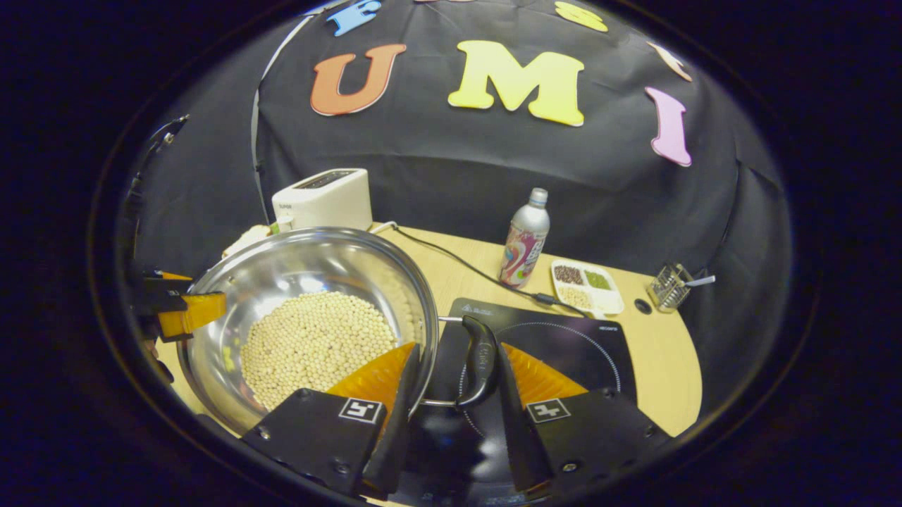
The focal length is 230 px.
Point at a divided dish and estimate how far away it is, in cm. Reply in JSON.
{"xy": [586, 285], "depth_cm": 40.9}
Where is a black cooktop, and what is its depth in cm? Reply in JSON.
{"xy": [564, 345], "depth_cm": 25.1}
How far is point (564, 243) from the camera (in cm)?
62.4
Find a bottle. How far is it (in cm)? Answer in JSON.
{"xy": [525, 239], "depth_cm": 35.7}
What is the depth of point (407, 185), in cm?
61.0
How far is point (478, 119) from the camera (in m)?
0.48
